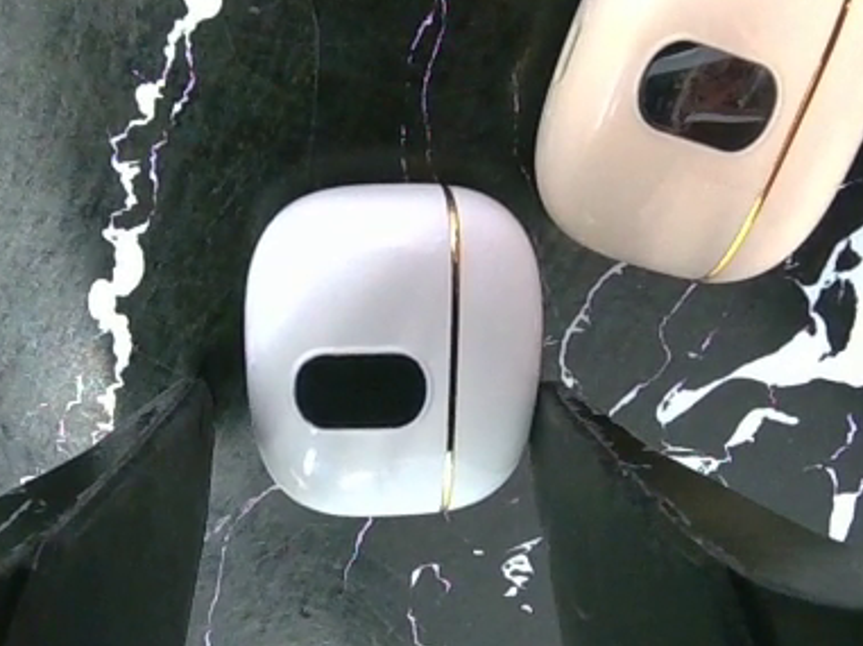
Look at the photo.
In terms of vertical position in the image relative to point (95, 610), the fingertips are further up.
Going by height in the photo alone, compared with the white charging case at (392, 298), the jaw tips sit lower.
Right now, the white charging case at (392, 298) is 3 cm from the gripper tips.
